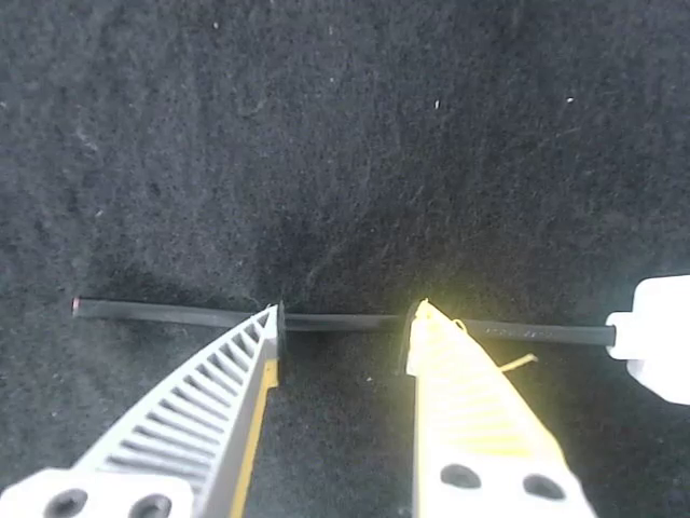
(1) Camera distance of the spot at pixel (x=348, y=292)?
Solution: 12.2 cm
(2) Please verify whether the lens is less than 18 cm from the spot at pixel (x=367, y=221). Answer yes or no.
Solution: yes
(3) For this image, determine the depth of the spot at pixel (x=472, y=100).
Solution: 11.8 cm
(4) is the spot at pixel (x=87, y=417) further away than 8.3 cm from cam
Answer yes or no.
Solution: yes
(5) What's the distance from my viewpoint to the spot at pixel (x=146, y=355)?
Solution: 12.2 cm
